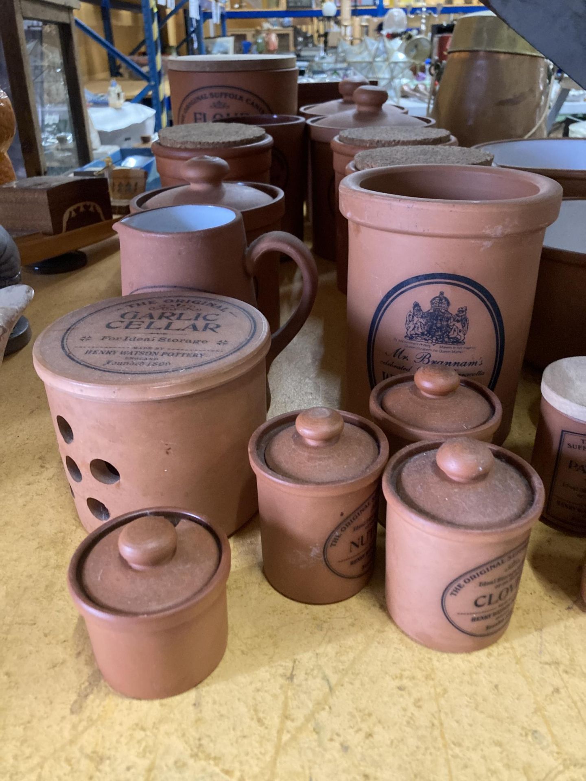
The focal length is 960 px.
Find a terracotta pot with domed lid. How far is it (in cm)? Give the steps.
Location: (456, 540)
Edges: (445, 650), (466, 437)
Size in pixels = sqrt((466 - 445)^2 + (650 - 437)^2) = 214 px
Actual size ≈ 10.9 cm
Distance from the camera = focal length * actual size / size in pixels = 960 * 10.9 / 214 = 48.9 cm
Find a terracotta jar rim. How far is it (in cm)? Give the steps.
Location: (450, 205)
Edges: (341, 197), (559, 202)
Size in pixels = sqrt((559 - 341)^2 + (202 - 197)^2) = 218 px
Actual size ≈ 13.3 cm
Distance from the camera = focal length * actual size / size in pixels = 960 * 13.3 / 218 = 58.6 cm
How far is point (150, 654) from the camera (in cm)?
47.1
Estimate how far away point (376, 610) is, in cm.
53.8
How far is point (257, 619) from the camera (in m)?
0.54
